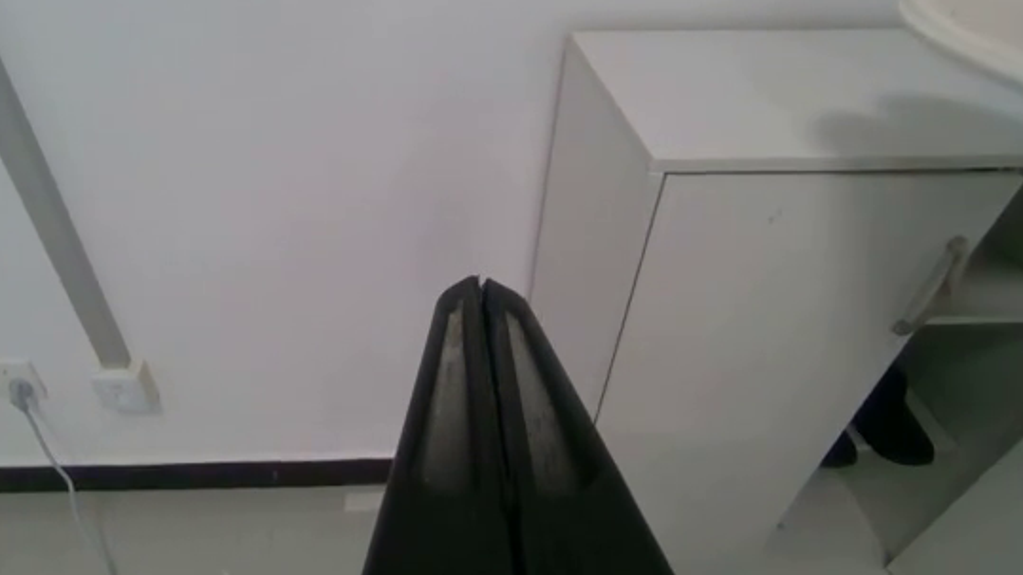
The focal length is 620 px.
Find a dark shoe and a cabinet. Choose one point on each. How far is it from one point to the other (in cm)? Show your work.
Dark shoe: pixel (891, 424), depth ≈ 68.5 cm
Cabinet: pixel (737, 357), depth ≈ 45.2 cm
Offset in the image plane ≈ 30.2 cm
Depth offset = 68.5 - 45.2 = 23.3 cm
Distance = sqrt(offset in the image plane^2 + depth offset^2) = sqrt(30.2^2 + 23.3^2) = 38.1 cm
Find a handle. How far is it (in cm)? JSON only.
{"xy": [932, 285], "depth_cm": 41.1}
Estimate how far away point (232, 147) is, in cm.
59.9
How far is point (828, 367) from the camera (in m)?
0.468
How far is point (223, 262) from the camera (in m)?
0.688
